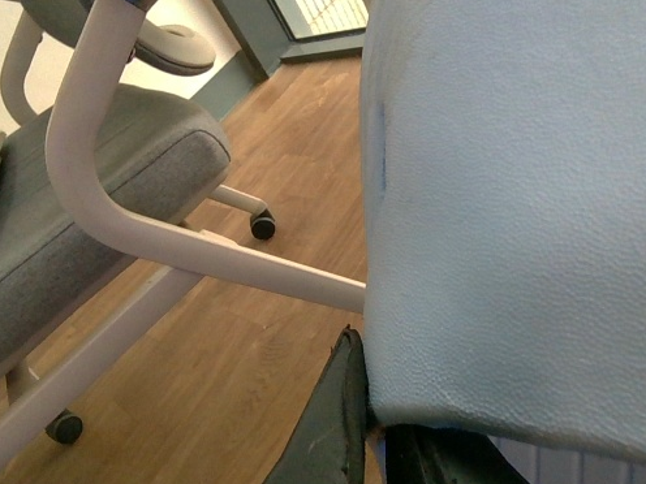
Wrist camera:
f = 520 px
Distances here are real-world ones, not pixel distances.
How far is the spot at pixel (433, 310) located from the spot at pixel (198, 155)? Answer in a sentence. In the real scene, the spot at pixel (433, 310) and the spot at pixel (198, 155) are separated by 402 millimeters, point to point.
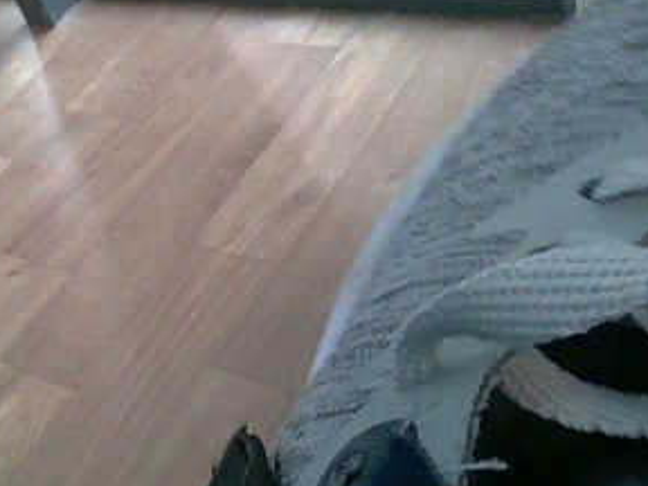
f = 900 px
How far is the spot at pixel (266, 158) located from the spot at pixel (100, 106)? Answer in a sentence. In the real scene, the spot at pixel (266, 158) and the spot at pixel (100, 106) are separated by 321 millimeters, point to point.
